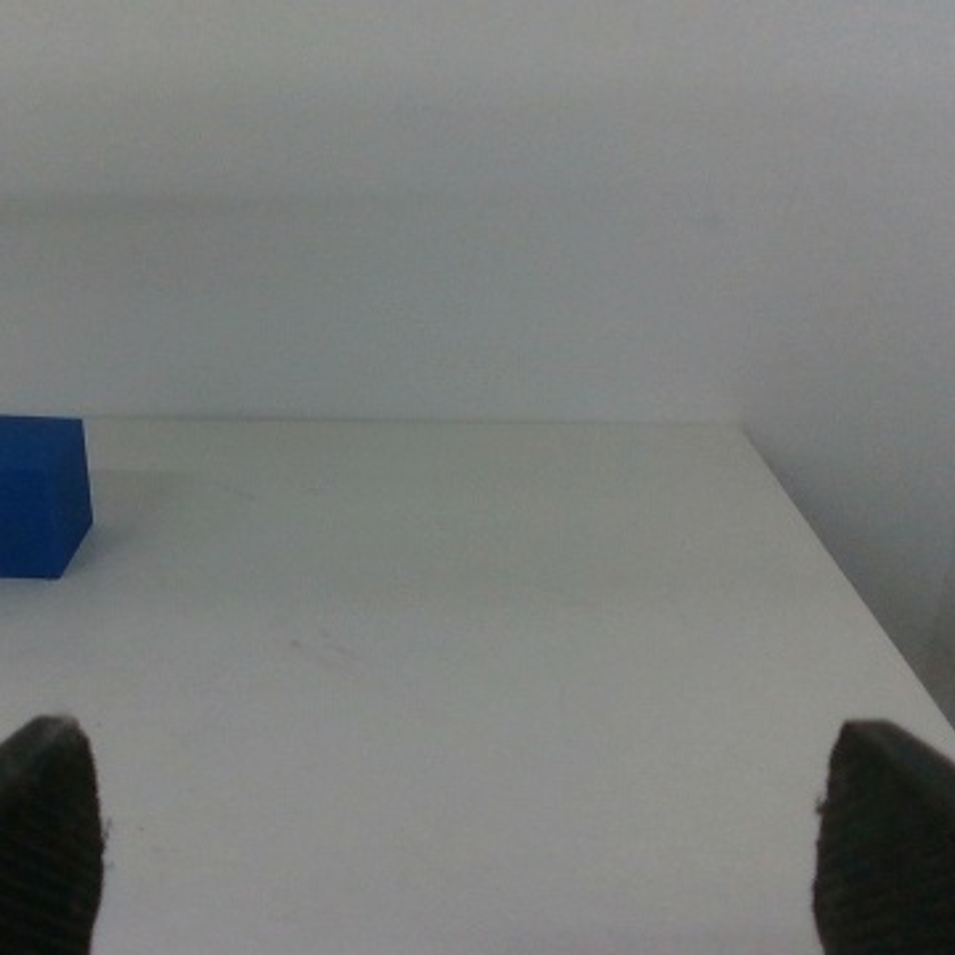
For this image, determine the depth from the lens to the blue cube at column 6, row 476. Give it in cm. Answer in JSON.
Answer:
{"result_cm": 48}
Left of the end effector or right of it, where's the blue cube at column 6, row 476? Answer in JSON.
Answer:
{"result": "left"}
